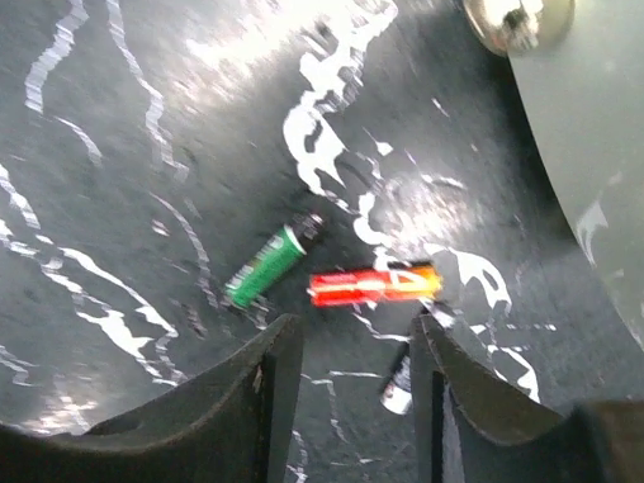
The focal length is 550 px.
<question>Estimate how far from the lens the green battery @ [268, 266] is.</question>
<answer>Measured from the camera, the green battery @ [268, 266] is 183mm away.</answer>
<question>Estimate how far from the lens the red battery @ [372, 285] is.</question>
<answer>Measured from the camera, the red battery @ [372, 285] is 183mm away.</answer>
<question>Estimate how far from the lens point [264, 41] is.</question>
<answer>Measured from the camera, point [264, 41] is 173mm away.</answer>
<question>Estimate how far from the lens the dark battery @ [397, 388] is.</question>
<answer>Measured from the camera, the dark battery @ [397, 388] is 205mm away.</answer>
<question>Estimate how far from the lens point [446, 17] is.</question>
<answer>Measured from the camera, point [446, 17] is 172mm away.</answer>
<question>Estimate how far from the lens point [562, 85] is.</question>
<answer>Measured from the camera, point [562, 85] is 125mm away.</answer>
